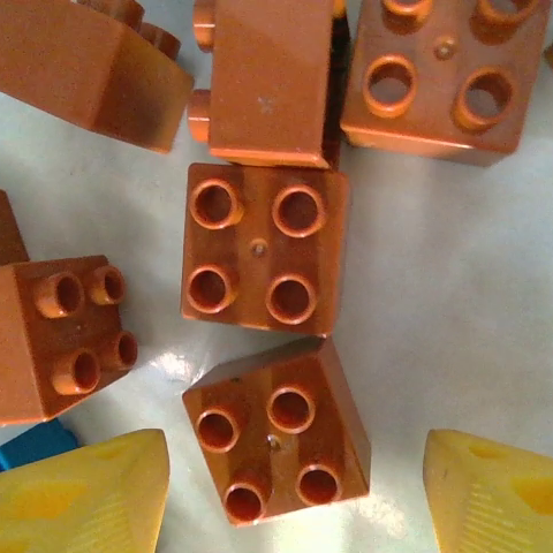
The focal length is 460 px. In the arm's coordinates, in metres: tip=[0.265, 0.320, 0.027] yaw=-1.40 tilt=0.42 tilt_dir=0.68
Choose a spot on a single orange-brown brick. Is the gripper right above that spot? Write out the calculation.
Single orange-brown brick: at (277, 432)
Where the gripper would land: (297, 452)
Offset right in the picture: about -0.004 m
Offset up in the picture: about 0.005 m
Picture right, in the arm's axes = (cos(yaw), sin(yaw)) = (cos(-1.40), sin(-1.40)) = (0.170, -0.985)
Picture up, in the arm's axes = (-sin(yaw), cos(yaw)) = (0.985, 0.170)
Move = offset right * picture right + offset up * picture up = -0.004 * (0.170, -0.985) + 0.005 * (0.985, 0.170) = (0.004, 0.005) m
Target = tip + move = (0.265, 0.320) + (0.004, 0.005) = (0.269, 0.325) m
Distance to move = sqrt(0.004^2 + 0.005^2) = 0.006 m
Lined up (within 0.02 m)? 0.006 < 0.02, so yes
